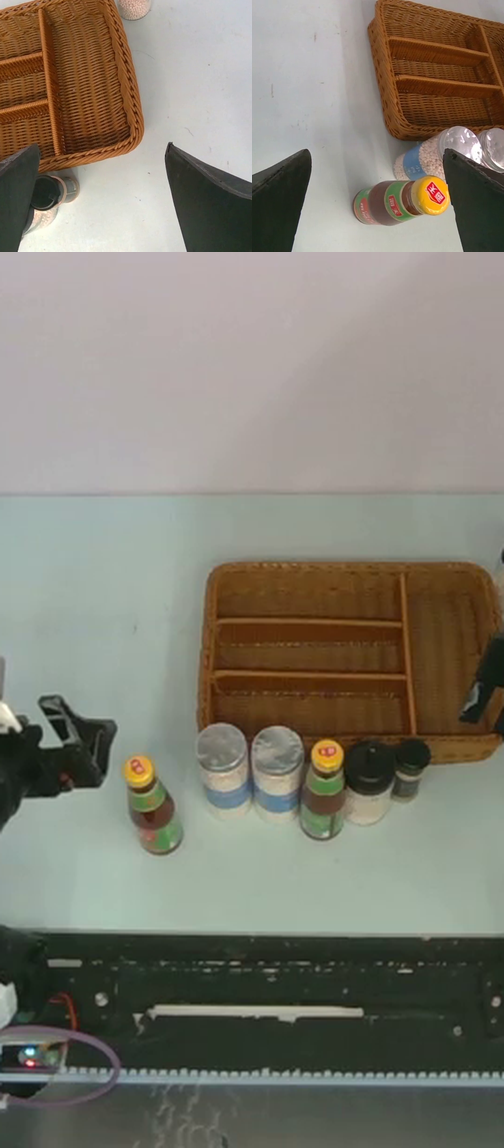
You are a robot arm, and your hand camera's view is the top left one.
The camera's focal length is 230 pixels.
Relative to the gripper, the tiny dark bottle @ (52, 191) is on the left.
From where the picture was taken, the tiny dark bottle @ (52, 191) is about twenty-six centimetres away.
